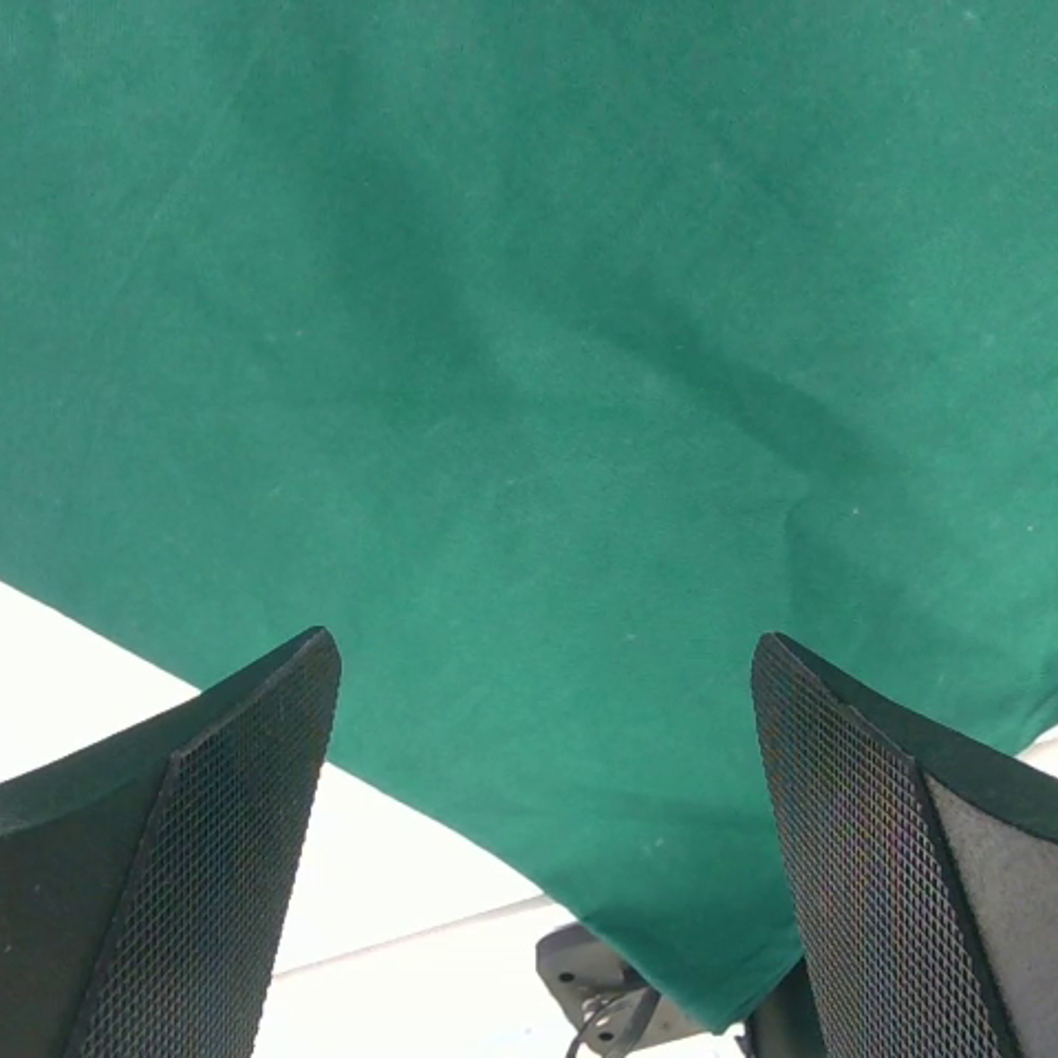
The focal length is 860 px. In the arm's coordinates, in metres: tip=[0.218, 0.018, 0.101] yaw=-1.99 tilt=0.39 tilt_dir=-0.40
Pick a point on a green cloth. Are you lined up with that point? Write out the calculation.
Green cloth: at (558, 347)
Going straight down, the gripper lands at: (551, 456)
Error right in the picture ≈ 0.001 m
Error up in the picture ≈ 0.029 m
Picture right, in the arm's axes = (cos(yaw), sin(yaw)) = (cos(-1.99), sin(-1.99)) = (-0.407, -0.913)
Picture up, in the arm's axes = (-sin(yaw), cos(yaw)) = (0.913, -0.407)
Move = error right * picture right + error up * picture up = 0.001 * (-0.407, -0.913) + 0.029 * (0.913, -0.407) = (0.026, -0.013) m
Goal = tip + move = (0.218, 0.018) + (0.026, -0.013) = (0.244, 0.005) m
Distance to move = sqrt(0.026^2 + (-0.013)^2) = 0.029 m
Lined up (within 0.02 m)? 0.029 >= 0.02, so no
